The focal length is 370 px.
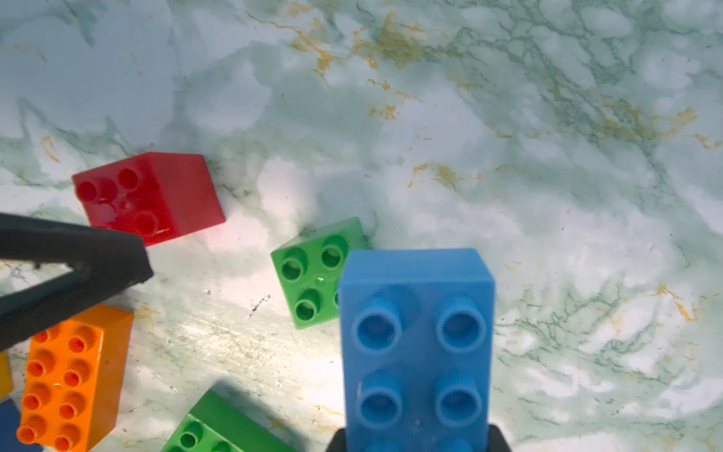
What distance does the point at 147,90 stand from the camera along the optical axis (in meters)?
0.185

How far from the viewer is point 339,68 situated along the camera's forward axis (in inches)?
6.88

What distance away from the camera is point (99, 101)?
0.188 metres

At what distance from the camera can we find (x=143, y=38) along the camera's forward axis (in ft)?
0.597

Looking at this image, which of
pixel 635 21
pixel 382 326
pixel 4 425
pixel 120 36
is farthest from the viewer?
pixel 4 425

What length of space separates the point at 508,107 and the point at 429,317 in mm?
131

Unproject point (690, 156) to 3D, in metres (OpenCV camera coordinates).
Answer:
(0.160, -0.031, 0.164)

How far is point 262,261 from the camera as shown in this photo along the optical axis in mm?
191

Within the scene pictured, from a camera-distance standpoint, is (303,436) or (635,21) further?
(303,436)

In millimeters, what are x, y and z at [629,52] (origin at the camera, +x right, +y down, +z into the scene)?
(125, -75, 161)

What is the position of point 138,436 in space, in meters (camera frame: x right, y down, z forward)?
(-0.119, 0.106, 0.210)

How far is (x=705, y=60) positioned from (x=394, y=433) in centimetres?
20.7

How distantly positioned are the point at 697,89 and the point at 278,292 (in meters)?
0.222

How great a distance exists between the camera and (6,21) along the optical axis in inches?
7.35

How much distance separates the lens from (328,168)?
0.595 feet

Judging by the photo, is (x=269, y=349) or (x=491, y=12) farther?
(x=269, y=349)

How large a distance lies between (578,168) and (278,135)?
145 millimetres

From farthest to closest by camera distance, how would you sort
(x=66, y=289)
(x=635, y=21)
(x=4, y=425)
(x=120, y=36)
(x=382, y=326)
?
1. (x=4, y=425)
2. (x=120, y=36)
3. (x=635, y=21)
4. (x=66, y=289)
5. (x=382, y=326)

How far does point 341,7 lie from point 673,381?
244 mm

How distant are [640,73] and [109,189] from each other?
0.759 feet

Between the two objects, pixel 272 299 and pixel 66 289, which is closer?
pixel 66 289

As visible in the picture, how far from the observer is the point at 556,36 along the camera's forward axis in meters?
0.163

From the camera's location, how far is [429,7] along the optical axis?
0.167 metres
